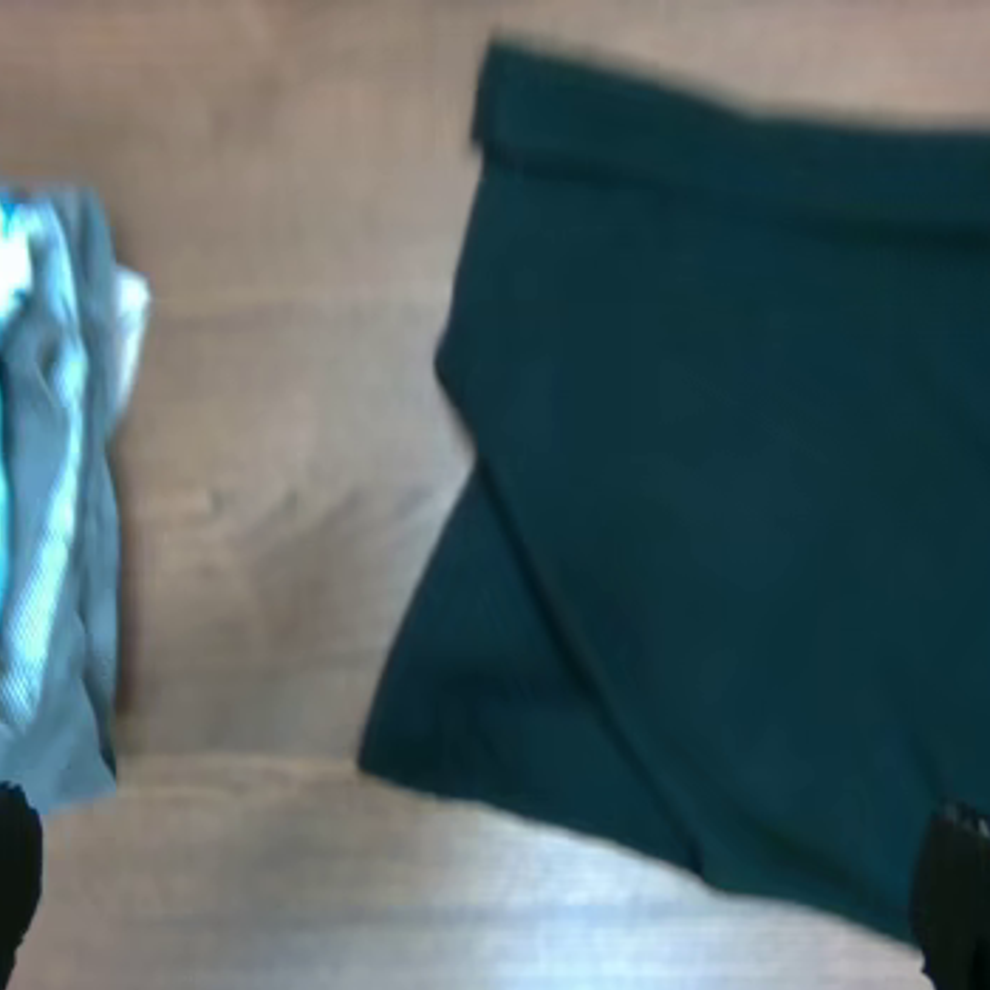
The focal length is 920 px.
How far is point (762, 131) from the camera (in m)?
0.452
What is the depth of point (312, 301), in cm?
44.1
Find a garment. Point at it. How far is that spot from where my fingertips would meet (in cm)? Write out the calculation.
Where the fingertips would meet: at (472, 836), depth ≈ 9.5 cm
Garment: at (915, 536), depth ≈ 43.4 cm
Forward = object depth − fingertip depth = 43.4 − 9.5 = 33.9 cm
Right of the fingertips ≈ 20.6 cm
Down from the fingertips ≈ -2.2 cm
Total distance = √(forward² + right² + down²) = √(33.9² + 20.6² + (-2.2)²) = 39.7 cm
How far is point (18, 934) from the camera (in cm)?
9.4
